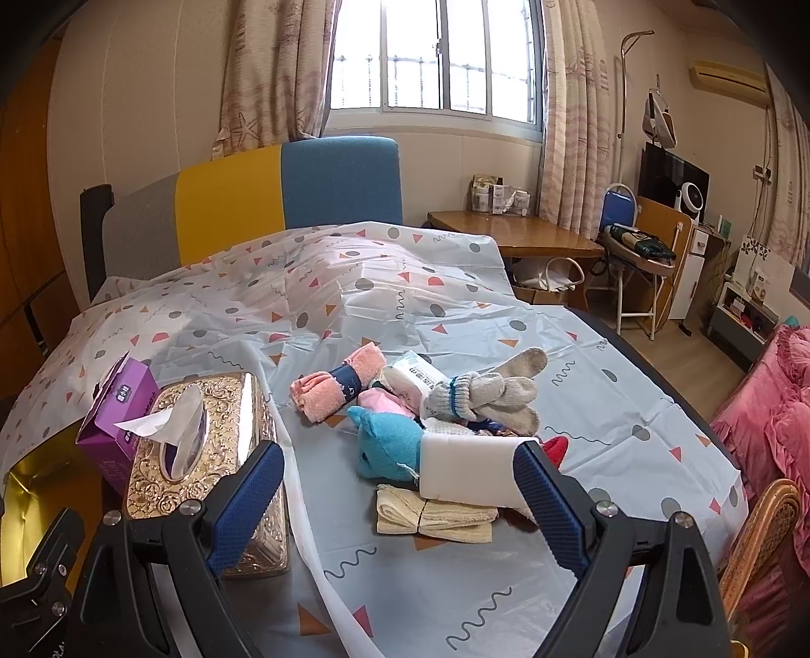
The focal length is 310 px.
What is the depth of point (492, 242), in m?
0.80
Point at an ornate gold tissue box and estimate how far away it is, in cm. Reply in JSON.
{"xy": [237, 421], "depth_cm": 22.0}
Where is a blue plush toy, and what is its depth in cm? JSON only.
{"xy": [389, 439], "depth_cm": 25.8}
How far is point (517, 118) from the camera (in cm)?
115.6
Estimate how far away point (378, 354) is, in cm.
39.3
